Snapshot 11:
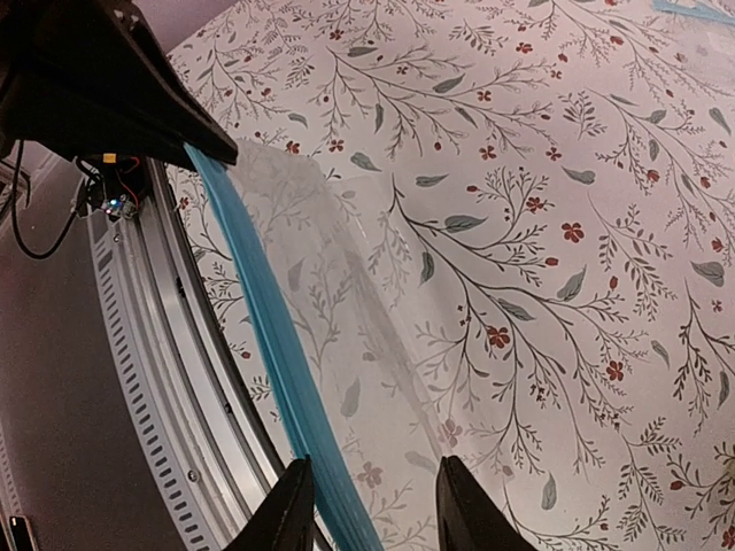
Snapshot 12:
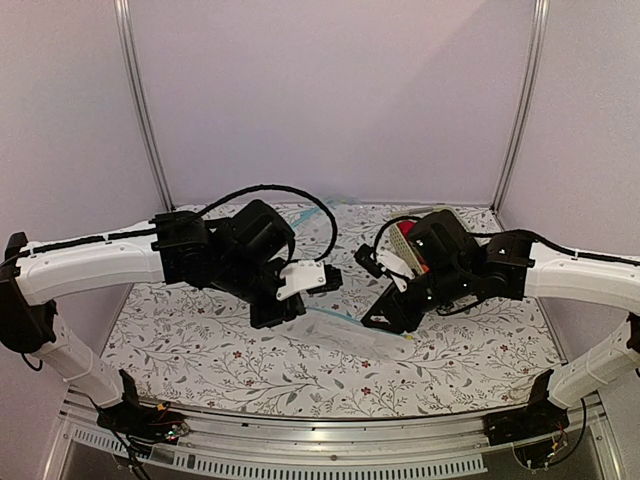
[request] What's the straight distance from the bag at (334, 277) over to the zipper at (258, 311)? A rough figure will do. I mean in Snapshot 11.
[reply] Roughly 20 cm in a straight line.
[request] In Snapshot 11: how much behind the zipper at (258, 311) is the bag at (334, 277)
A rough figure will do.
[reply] The bag at (334, 277) sits 20 cm further back.
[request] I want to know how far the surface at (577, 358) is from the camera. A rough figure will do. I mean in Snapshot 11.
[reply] Its depth is about 24 cm.
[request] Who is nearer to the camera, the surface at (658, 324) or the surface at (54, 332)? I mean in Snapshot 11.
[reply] The surface at (658, 324), it seems.
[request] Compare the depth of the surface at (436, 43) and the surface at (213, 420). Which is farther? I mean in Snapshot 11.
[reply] the surface at (436, 43)
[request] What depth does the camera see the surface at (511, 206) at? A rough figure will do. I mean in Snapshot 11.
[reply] Close to 28 cm.
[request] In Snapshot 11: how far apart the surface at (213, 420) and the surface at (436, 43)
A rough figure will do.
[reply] They're about 41 cm apart.
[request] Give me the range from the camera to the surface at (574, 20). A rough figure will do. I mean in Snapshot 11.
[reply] 31 cm or so.
